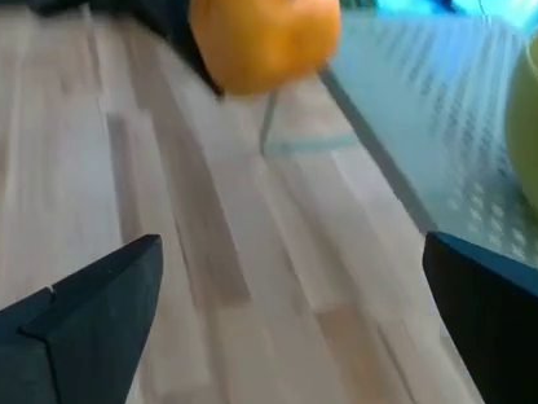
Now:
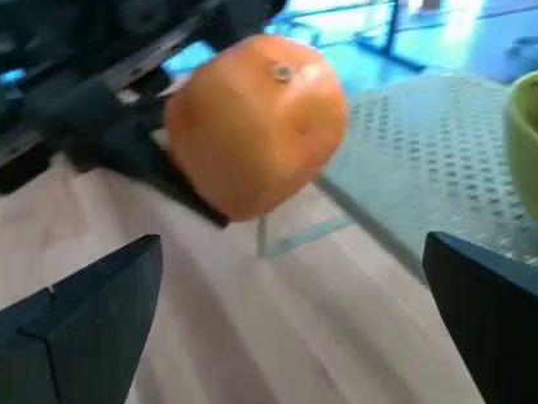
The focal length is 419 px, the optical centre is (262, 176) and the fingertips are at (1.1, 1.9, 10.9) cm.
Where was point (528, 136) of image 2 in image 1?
[535, 80]
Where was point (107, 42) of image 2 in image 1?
out of view
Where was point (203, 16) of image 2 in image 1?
out of view
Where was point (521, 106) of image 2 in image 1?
out of view
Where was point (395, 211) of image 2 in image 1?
[395, 138]
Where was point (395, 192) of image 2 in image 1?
[399, 119]
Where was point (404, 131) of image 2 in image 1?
[425, 64]
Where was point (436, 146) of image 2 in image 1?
[450, 85]
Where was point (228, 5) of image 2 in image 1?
out of view
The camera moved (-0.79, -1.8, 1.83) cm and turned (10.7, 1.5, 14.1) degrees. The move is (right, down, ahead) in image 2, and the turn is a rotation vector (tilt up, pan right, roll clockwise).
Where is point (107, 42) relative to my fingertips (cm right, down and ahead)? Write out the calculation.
Same point in image 1: out of view, so can't triangulate
Depth by eye ≈ 17.5 cm
Right of the camera = (x - centre x) · depth / focal length = (107 - 262) · 17.5 / 419 = -6.5 cm
Down from the camera = (y - centre y) · depth / focal length = (42 - 176) · 17.5 / 419 = -5.6 cm
Offset = (right, down, depth) - fingertips = (-6.5, -5.6, 17.5) - (1.1, 1.9, 10.9) = (-7.6, -7.5, 6.6) cm
Between the fingers? no
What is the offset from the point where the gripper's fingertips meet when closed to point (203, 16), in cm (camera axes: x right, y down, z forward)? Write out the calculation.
Same point in image 1: out of view, so can't triangulate
Depth by eye ≈ 19.4 cm
Right of the camera = (x - centre x) · depth / focal length = (203 - 262) · 19.4 / 419 = -2.7 cm
Down from the camera = (y - centre y) · depth / focal length = (16 - 176) · 19.4 / 419 = -7.4 cm
Offset = (right, down, depth) - fingertips = (-2.7, -7.4, 19.4) - (1.1, 1.9, 10.9) = (-3.8, -9.3, 8.5) cm
Between the fingers? no
